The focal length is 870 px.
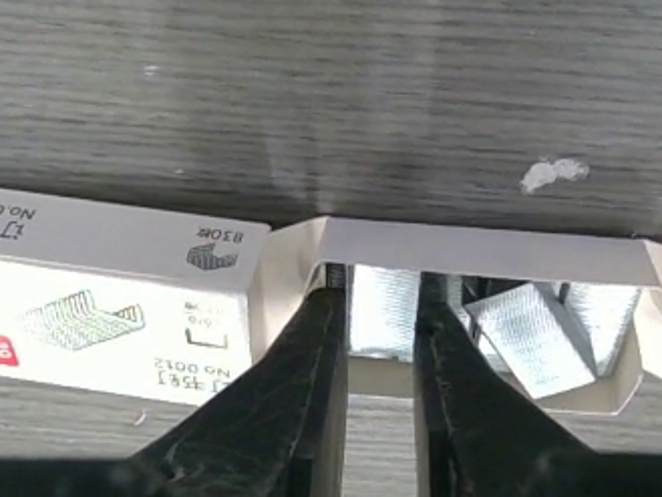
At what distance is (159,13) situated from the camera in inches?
4.88

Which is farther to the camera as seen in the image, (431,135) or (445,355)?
(431,135)

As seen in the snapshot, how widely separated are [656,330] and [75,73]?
104mm

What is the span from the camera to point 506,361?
145 mm

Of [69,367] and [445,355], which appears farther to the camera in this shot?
[69,367]

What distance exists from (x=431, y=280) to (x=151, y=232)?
0.05m

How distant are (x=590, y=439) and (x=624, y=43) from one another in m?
0.09

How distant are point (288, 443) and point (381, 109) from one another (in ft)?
0.20

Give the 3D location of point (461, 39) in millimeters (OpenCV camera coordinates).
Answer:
(19, -30, 121)

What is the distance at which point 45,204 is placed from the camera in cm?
14.6

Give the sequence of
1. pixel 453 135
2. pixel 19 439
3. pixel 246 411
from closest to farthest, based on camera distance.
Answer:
pixel 246 411
pixel 453 135
pixel 19 439

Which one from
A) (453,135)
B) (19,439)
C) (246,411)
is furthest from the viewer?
(19,439)

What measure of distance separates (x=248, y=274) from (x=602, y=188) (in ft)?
0.19

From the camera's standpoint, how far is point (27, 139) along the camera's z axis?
0.14 meters

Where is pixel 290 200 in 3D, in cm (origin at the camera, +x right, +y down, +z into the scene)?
(-0.6, -0.8, 14.5)

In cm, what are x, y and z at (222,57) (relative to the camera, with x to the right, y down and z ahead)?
(-1.6, -2.8, 12.8)

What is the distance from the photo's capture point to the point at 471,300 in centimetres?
14.3

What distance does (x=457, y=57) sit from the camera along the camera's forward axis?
123mm

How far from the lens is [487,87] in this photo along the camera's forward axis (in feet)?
0.41

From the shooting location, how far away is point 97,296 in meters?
0.14

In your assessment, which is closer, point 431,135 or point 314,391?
point 314,391

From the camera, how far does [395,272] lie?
144 millimetres

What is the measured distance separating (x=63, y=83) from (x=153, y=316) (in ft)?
0.12
